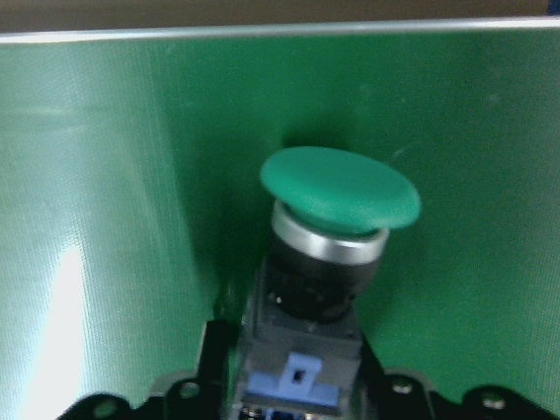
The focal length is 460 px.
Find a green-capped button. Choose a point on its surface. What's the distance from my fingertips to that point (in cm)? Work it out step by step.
Where the fingertips would meet: pixel (280, 351), depth ≈ 16.0 cm
Green-capped button: pixel (341, 192), depth ≈ 11.1 cm
Forward = object depth - fingertip depth = 11.1 - 16.0 = -4.9 cm
Right of the fingertips ≈ 1.1 cm
Down from the fingertips ≈ -5.7 cm
Total distance = sqrt(forward^2 + right^2 + down^2) = sqrt((-4.9)^2 + 1.1^2 + (-5.7)^2) = 7.6 cm
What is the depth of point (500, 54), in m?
0.120
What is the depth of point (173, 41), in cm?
11.7
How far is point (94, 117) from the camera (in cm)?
12.4
